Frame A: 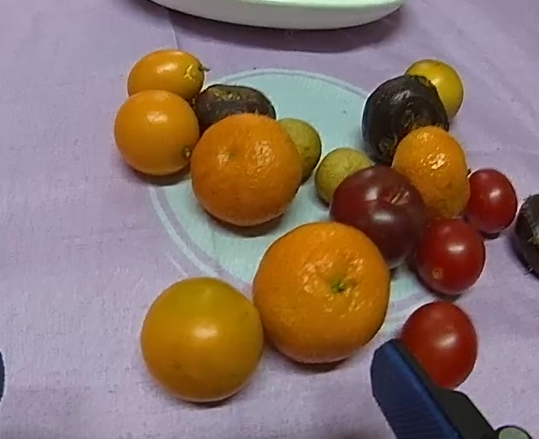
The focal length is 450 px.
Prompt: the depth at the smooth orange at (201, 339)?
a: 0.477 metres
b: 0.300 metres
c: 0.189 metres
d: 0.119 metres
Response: d

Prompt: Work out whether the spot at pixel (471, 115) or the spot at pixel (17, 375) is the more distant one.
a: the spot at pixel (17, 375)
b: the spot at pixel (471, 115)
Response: b

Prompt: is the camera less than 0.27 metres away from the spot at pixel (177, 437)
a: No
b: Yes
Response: b

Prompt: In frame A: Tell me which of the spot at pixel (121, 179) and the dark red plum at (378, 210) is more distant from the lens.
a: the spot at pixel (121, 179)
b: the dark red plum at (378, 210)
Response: a

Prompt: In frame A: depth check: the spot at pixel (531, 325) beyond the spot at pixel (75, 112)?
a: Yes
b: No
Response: b

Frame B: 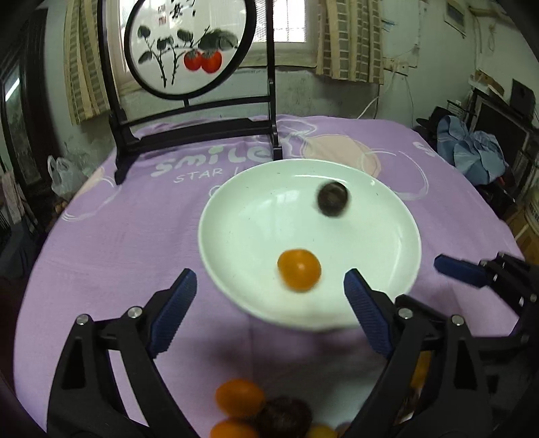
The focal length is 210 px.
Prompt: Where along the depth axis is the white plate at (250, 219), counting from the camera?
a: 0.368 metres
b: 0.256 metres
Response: b

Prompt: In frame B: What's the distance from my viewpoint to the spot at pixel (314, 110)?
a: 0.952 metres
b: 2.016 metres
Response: a

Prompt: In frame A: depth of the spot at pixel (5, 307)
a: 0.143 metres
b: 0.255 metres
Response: a

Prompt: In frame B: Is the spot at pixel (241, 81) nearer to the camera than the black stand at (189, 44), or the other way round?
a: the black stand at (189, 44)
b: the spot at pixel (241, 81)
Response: a

